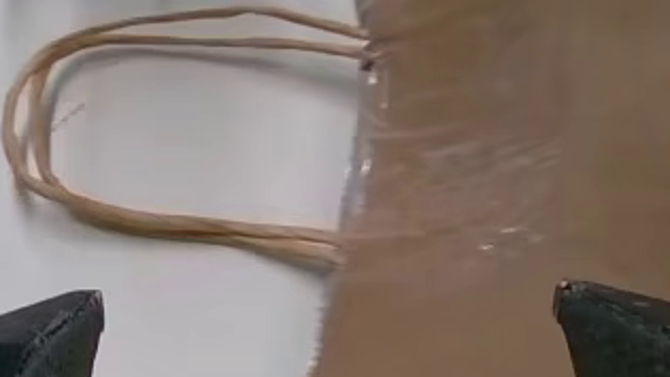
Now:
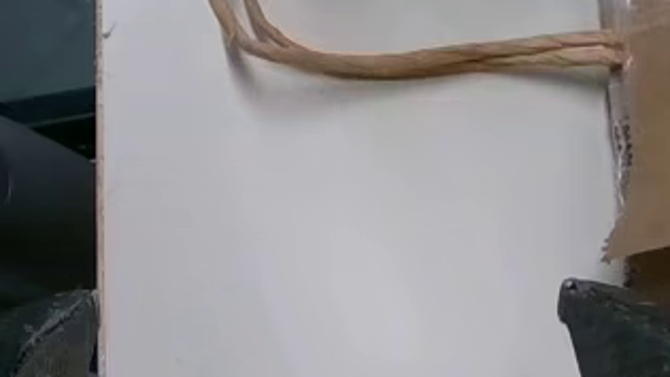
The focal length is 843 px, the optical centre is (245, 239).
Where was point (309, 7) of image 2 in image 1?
[93, 163]
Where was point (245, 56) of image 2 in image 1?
[27, 193]
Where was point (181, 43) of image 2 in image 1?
out of view
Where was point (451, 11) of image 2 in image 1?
[216, 190]
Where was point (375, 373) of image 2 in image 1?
out of view
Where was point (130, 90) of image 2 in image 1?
out of view
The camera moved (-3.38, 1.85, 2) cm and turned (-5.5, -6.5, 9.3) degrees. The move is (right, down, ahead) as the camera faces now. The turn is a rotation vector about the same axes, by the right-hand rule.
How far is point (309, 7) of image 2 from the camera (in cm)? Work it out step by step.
In image 1: (93, 163)
Lens distortion: small
Corrected for the turn = (93, 163) rotated by (5.5, 6.5, -9.3) degrees = (172, 100)
Parallax in x = 172 - 309 = -137 px
Pixels from centre = 172 - 245 = -73 px
Depth = (focal length * move right - pixels from centre * move ahead) / parallax = (843 * (-3.38) - (-73) * 2) / (-137) = (-2849.34 - (-146)) / (-137) = -2703.34 / (-137) = 19.7 cm
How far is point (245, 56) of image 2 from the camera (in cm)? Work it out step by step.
In image 1: (27, 193)
Lens distortion: small
Corrected for the turn = (27, 193) rotated by (5.5, 6.5, -9.3) degrees = (114, 141)
Parallax in x = 114 - 245 = -131 px
Pixels from centre = 114 - 245 = -131 px
Depth = (focal length * move right - pixels from centre * move ahead) / parallax = (843 * (-3.38) - (-131) * 2) / (-131) = (-2849.34 - (-262)) / (-131) = -2587.34 / (-131) = 19.8 cm
